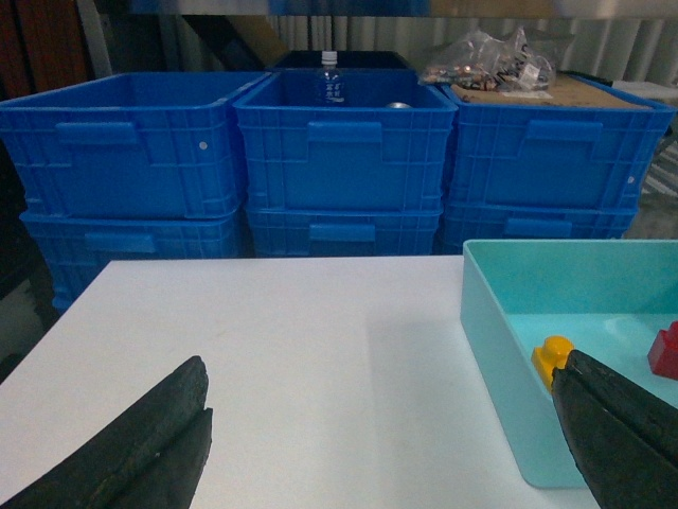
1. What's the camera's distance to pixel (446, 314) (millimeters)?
520 mm.
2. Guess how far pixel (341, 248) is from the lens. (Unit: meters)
0.692 m.
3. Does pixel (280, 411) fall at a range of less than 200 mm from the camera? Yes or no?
No.
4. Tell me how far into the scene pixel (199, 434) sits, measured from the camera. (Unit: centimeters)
9.5 cm.
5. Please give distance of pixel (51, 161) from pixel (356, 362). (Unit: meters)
0.496 m.
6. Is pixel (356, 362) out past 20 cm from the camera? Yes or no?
Yes.
